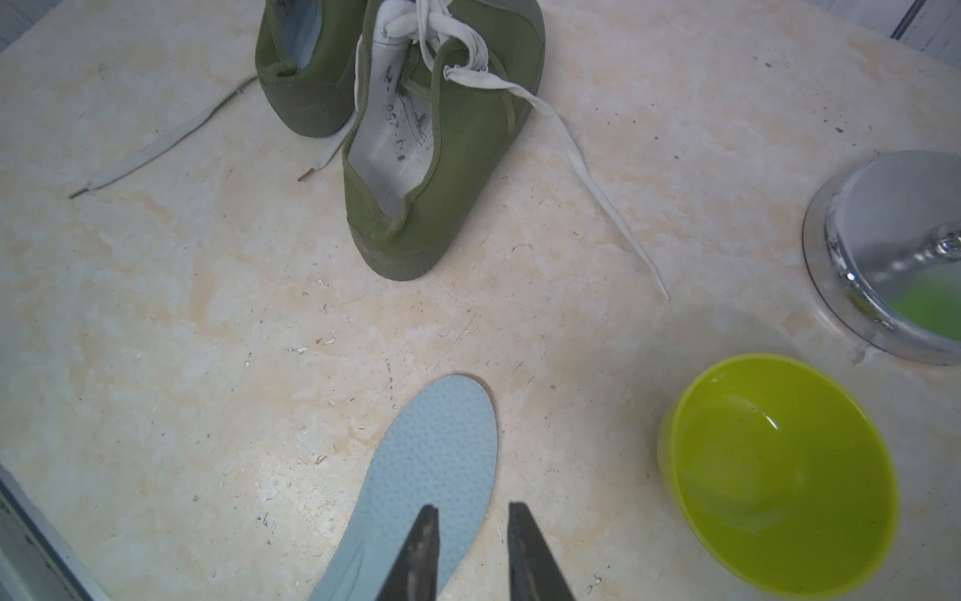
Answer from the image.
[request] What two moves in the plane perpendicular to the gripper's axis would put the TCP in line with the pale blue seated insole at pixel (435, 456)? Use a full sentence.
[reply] To line the gripper up with the pale blue seated insole at pixel (435, 456) in its own frame, it should move 1.1 in to the left and 3.6 in down.
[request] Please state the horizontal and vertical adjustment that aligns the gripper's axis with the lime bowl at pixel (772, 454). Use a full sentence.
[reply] The alignment correction needed for the lime bowl at pixel (772, 454) in gripper coordinates is 7.4 in to the right and 3.2 in down.
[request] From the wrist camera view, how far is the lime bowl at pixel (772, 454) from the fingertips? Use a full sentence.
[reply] The gap from the gripper tips to the lime bowl is around 8.9 in.
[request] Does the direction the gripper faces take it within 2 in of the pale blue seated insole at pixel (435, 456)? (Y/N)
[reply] N
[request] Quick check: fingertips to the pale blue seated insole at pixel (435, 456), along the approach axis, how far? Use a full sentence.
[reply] For the fingertips to be even with the pale blue seated insole at pixel (435, 456), the arm must advance 4.0 in.
